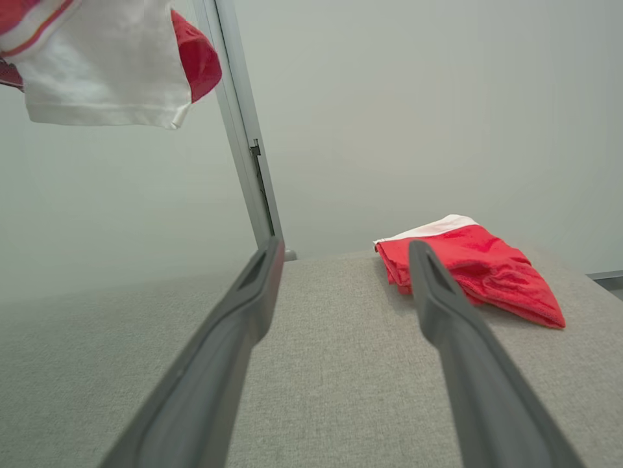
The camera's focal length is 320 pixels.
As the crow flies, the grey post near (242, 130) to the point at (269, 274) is 61.0 cm.
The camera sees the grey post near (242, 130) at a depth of 64.5 cm.
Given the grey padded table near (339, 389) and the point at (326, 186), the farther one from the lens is the point at (326, 186).
